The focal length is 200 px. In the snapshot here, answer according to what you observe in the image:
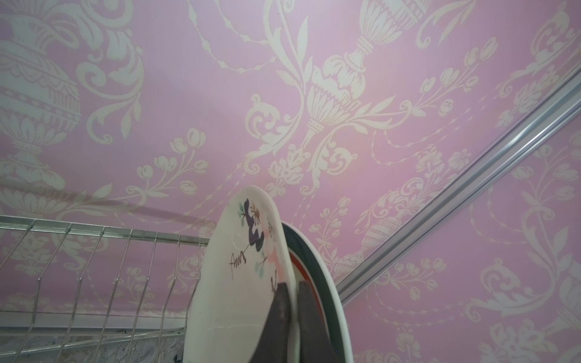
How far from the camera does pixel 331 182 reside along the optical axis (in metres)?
0.34

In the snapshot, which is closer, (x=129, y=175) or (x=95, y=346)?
(x=129, y=175)

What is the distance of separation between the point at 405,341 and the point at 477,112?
1.379 ft

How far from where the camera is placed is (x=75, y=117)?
0.22m

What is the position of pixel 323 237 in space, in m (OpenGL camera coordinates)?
(0.066, -0.117, -0.423)

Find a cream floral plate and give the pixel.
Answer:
(238, 283)

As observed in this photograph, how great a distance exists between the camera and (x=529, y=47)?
27.5 centimetres

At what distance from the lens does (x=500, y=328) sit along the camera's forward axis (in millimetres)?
314

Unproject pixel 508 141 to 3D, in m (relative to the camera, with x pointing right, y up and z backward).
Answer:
(0.369, 0.057, -0.346)

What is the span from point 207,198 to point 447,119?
38.5 centimetres

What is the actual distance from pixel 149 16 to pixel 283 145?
18.3cm

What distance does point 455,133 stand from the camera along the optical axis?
0.33 m

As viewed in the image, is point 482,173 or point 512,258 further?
point 482,173

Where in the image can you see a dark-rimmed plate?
(317, 267)

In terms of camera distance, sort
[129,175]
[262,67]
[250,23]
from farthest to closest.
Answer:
[129,175]
[262,67]
[250,23]

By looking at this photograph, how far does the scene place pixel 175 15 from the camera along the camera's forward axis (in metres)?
0.19

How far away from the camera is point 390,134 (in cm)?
31.1

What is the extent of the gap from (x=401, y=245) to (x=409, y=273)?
0.192 feet

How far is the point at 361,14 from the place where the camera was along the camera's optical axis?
0.22 meters
